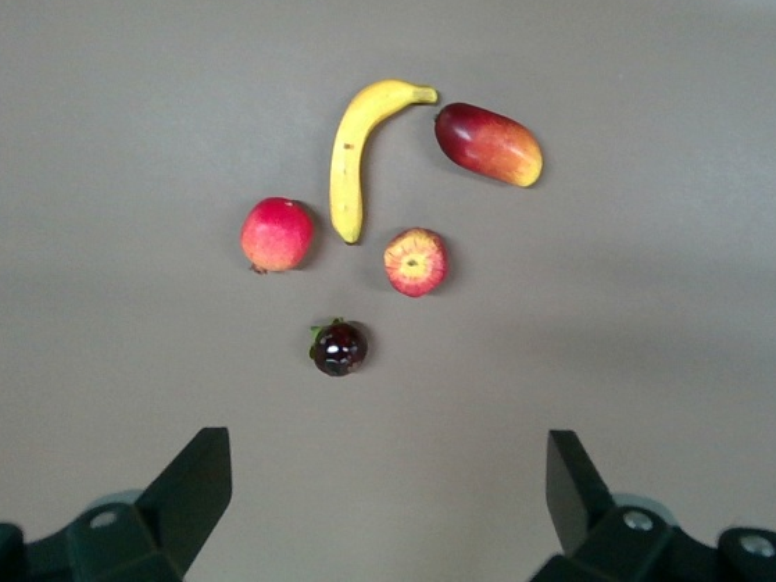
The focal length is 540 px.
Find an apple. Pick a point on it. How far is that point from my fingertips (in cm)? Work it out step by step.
Where the fingertips would meet: pixel (388, 458), depth ~ 16.4 cm
Apple: pixel (415, 261), depth ~ 55.4 cm
Forward = object depth - fingertip depth = 55.4 - 16.4 = 39.0 cm
Right of the fingertips ~ 0.4 cm
Down from the fingertips ~ -5.5 cm
Straight-line distance = sqrt(forward**2 + right**2 + down**2) = sqrt(39.0**2 + 0.4**2 + (-5.5)**2) = 39.4 cm
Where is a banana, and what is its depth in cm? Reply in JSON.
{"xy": [351, 159], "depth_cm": 57.8}
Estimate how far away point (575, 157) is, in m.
0.594
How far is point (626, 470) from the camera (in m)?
0.624
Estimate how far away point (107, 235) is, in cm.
64.2
